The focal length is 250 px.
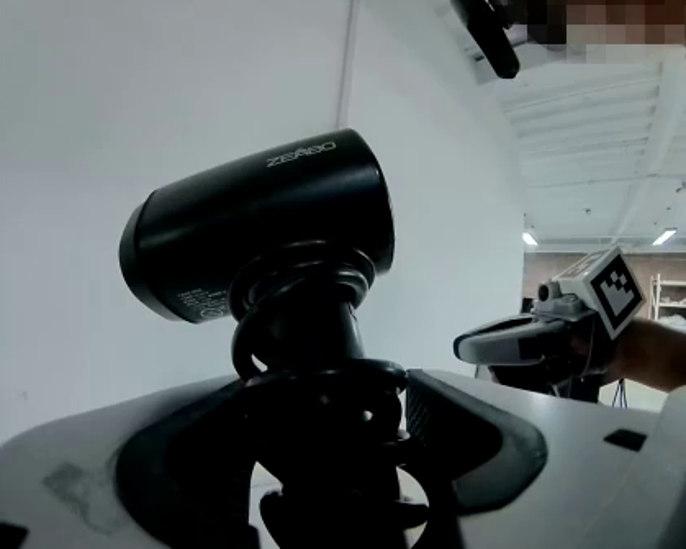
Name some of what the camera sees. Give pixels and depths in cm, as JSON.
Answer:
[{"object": "hair dryer", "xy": [261, 245], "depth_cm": 9.9}]

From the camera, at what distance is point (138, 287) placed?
4.10 inches

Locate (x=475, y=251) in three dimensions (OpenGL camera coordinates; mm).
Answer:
(598, 96, -1045)

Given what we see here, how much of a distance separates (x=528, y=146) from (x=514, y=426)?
2.67m

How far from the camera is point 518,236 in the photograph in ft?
5.30

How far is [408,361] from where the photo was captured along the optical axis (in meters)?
0.75

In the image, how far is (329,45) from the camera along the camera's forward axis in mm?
479

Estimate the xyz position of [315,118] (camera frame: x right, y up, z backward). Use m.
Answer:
(-0.059, 0.344, -0.482)

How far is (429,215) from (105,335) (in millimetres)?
863

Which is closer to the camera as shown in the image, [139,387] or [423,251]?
[139,387]

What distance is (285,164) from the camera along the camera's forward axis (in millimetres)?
99

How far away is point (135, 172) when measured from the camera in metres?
0.29

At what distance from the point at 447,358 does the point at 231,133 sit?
3.317ft

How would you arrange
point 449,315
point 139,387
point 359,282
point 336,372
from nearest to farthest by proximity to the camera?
point 336,372 < point 359,282 < point 139,387 < point 449,315

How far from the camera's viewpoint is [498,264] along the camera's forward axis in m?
1.29

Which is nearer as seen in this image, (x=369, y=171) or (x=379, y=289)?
(x=369, y=171)

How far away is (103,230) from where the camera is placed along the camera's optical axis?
271 mm

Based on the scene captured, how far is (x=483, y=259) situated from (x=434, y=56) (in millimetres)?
955
